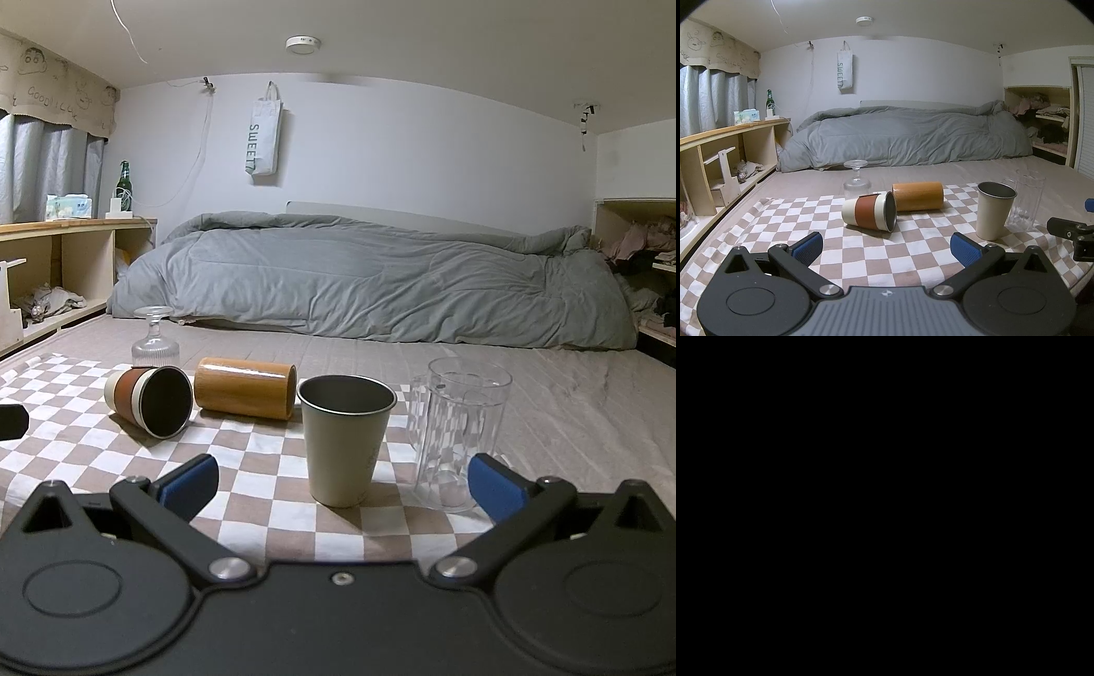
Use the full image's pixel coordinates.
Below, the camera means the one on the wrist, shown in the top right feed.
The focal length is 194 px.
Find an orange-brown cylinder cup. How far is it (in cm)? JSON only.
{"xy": [918, 196], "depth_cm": 45.1}
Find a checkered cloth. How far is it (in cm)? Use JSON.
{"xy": [788, 222], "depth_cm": 42.5}
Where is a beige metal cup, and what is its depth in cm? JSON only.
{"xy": [994, 210], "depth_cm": 31.5}
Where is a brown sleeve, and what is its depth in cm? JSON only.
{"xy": [870, 214], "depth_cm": 37.6}
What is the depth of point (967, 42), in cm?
120.0
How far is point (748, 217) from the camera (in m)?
0.48
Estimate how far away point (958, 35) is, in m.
1.08
